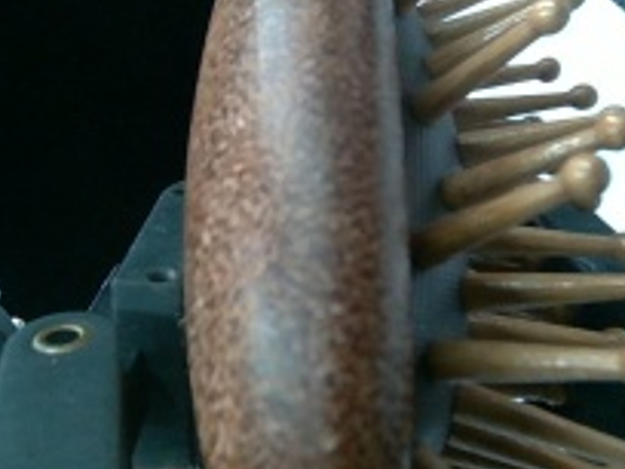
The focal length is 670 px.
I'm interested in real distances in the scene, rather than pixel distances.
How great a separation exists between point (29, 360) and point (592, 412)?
0.062 meters

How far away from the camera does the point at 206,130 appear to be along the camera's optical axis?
61 millimetres

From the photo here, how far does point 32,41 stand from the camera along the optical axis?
3.843 ft

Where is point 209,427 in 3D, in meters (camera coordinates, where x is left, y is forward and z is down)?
(0.008, 0.055, 0.015)

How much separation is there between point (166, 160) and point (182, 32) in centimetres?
26.8

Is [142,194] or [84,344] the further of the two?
[142,194]

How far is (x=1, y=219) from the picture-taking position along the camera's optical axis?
3.842ft

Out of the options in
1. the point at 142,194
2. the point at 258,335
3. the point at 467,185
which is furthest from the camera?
the point at 142,194

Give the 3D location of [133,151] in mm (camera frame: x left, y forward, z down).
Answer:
(353, 1301, -164)

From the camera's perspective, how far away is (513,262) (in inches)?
3.23

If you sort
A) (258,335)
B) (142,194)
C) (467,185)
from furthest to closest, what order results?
(142,194), (467,185), (258,335)

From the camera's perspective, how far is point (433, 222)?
7.1cm

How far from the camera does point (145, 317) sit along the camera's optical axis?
7.6 cm

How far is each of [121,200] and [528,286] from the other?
1.286 metres

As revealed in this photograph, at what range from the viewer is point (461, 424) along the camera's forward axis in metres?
0.074

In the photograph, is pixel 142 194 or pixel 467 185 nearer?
pixel 467 185

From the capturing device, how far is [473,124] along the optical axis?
0.278 ft

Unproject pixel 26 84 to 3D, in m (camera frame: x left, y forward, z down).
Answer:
(0.515, 1.172, -0.270)

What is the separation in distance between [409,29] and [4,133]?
48.27 inches

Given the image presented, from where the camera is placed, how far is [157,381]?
0.078 metres

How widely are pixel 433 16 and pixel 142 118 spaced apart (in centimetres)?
129.0

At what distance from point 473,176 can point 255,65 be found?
29 millimetres
